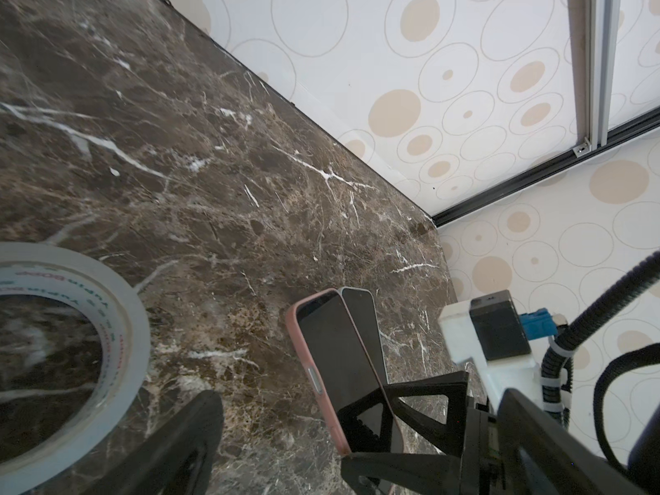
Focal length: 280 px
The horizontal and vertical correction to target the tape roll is one hundred forty-nine millimetres left and six millimetres up.
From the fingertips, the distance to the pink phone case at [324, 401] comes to one hundred thirteen millimetres.
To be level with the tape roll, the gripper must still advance fifty-nine millimetres.
